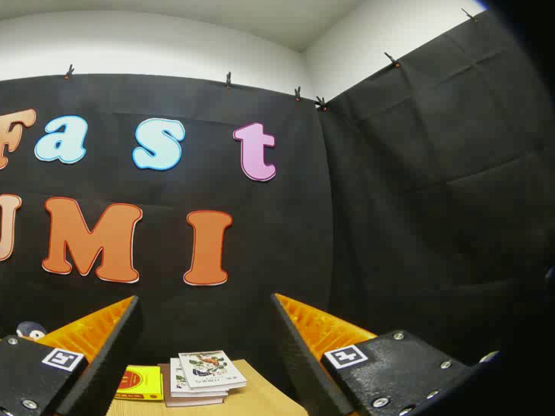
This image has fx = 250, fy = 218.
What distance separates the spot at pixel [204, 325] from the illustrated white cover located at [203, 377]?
About 0.291 metres.
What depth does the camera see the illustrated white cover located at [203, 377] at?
About 0.495 metres.
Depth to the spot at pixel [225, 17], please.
About 1.433 metres.
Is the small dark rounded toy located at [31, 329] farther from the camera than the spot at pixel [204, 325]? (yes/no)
No.
